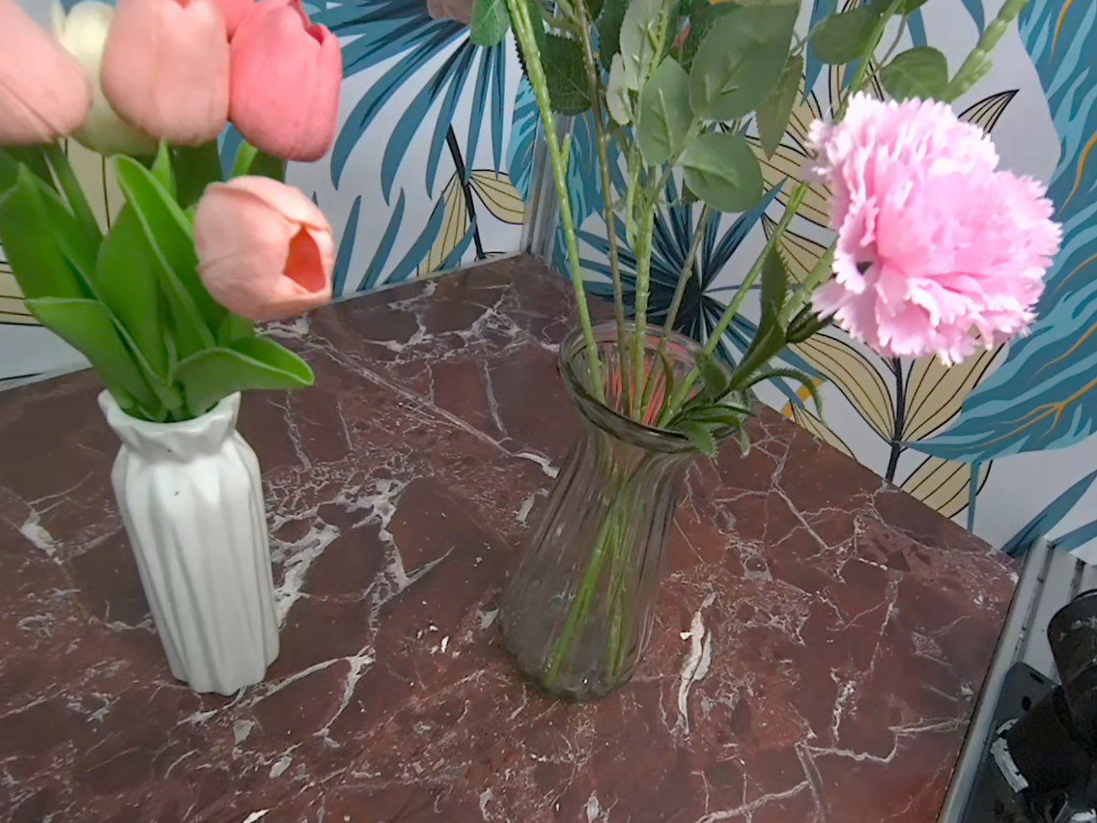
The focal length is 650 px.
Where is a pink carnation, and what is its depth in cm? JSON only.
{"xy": [933, 229], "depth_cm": 16.0}
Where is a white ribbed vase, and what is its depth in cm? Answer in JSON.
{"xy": [195, 559], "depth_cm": 31.0}
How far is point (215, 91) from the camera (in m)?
0.201
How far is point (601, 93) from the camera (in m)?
0.300
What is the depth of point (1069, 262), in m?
0.594
